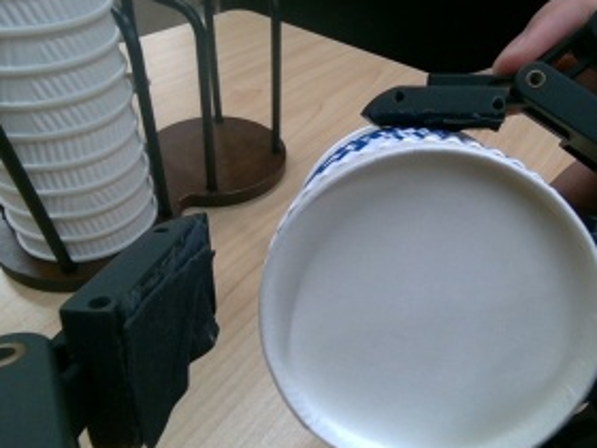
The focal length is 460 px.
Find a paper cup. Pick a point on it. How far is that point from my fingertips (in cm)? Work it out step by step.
Where the fingertips would meet: at (386, 263), depth: about 11.4 cm
Paper cup: at (433, 291), depth: about 7.3 cm
Forward = object depth - fingertip depth = 7.3 - 11.4 = -4.1 cm
Right of the fingertips: about 0.4 cm
Down from the fingertips: about 0.2 cm
Straight-line distance = sqrt(forward^2 + right^2 + down^2) = sqrt((-4.1)^2 + 0.4^2 + 0.2^2) = 4.1 cm
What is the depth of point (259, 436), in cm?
20.9
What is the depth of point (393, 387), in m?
0.074
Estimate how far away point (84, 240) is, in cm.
24.9
